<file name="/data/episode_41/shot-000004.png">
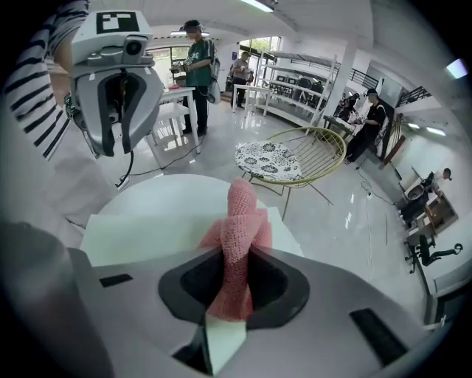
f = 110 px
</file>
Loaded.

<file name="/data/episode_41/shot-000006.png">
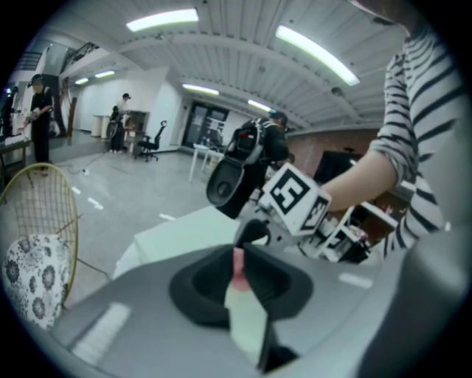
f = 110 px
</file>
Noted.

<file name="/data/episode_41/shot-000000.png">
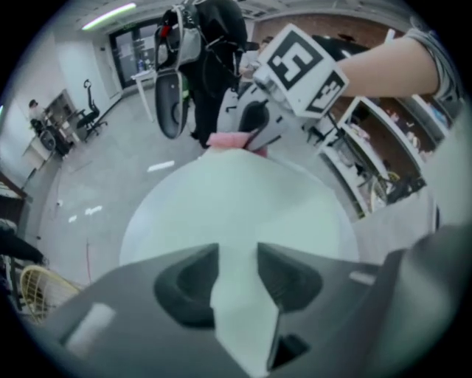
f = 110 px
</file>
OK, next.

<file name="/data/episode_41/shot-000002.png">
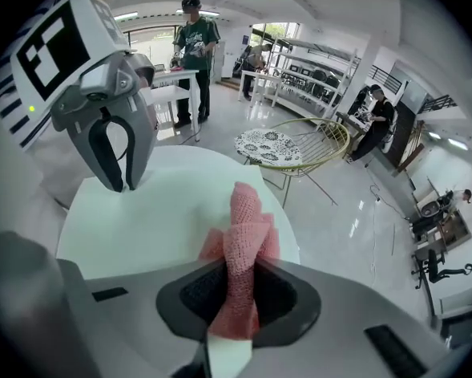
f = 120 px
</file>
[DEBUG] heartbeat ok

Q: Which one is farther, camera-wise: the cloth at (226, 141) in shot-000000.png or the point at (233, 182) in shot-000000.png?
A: cloth at (226, 141) in shot-000000.png
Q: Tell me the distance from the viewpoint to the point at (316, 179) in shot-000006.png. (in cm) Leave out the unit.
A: 211.7
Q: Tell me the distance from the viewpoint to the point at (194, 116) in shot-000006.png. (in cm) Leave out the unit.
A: 396.4
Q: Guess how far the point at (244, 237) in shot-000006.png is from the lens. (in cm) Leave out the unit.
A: 21.8
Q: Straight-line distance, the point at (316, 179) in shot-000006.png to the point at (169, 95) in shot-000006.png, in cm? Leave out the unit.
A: 476.7
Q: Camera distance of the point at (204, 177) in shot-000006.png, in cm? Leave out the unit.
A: 279.9
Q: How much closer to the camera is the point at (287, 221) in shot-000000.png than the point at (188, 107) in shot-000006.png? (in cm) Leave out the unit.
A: 367.4
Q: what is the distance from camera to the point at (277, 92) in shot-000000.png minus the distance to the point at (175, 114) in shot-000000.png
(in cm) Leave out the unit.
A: -52.7
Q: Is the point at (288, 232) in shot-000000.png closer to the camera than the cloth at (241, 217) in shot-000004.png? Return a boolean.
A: False
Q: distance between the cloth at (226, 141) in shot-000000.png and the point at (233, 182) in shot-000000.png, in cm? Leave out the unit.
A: 7.3
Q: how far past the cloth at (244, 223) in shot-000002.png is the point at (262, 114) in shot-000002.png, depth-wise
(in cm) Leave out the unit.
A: 212.2
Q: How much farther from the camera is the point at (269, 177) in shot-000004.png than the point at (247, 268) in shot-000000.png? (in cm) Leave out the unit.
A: 40.9
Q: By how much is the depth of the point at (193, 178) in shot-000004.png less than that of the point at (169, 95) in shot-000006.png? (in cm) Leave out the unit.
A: 234.0
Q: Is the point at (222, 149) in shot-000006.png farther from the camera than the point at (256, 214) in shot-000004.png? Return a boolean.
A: True
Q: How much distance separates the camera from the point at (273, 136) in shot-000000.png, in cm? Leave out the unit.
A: 15.2
